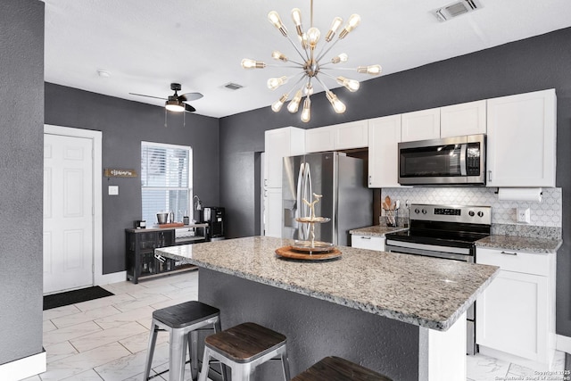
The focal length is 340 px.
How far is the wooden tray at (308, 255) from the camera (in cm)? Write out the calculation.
Endpoints: (275, 252), (341, 255)
Physical span ≈ 37.0 cm
Span in pixels = sqrt((341 - 275)^2 + (255 - 252)^2) = 66 px
Depth = focal length * physical span / span in pixels = 340 * 37.0 / 66 = 190.6 cm
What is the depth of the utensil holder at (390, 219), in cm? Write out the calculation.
Endpoints: (391, 209), (391, 226)
Physical span ≈ 20.7 cm
Span in pixels = 226 - 209 = 17 px
Depth = focal length * physical span / span in pixels = 340 * 20.7 / 17 = 414.0 cm
